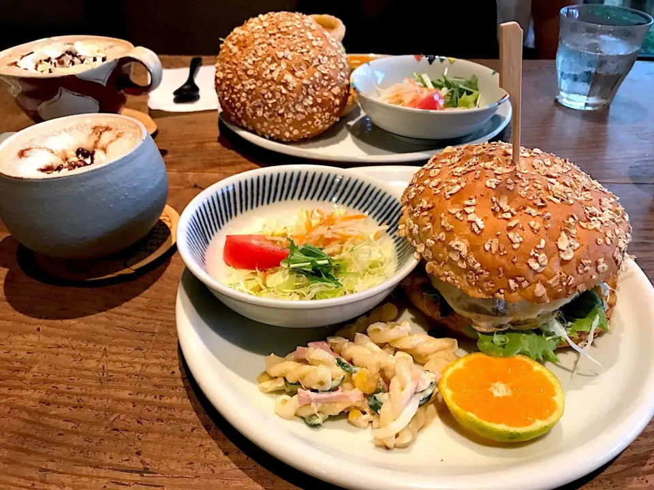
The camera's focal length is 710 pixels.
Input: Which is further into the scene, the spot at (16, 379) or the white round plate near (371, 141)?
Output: I think the white round plate near (371, 141).
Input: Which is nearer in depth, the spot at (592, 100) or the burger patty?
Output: The burger patty is nearer.
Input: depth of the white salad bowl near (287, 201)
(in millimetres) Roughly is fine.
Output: It's about 433 mm away.
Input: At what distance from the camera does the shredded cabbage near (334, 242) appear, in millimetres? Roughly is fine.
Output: I'd estimate 393 mm.
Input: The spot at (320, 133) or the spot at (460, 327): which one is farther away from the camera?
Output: Probably the spot at (320, 133).
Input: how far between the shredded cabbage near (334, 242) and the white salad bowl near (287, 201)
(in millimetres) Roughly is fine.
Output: roughly 55 mm
